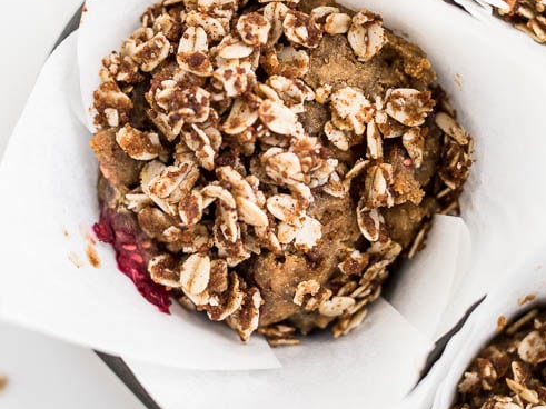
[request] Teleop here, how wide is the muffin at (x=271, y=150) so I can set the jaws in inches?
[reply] 2.5
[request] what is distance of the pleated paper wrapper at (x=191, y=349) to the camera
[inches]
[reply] 10.2
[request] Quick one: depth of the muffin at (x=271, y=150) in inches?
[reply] 10.1
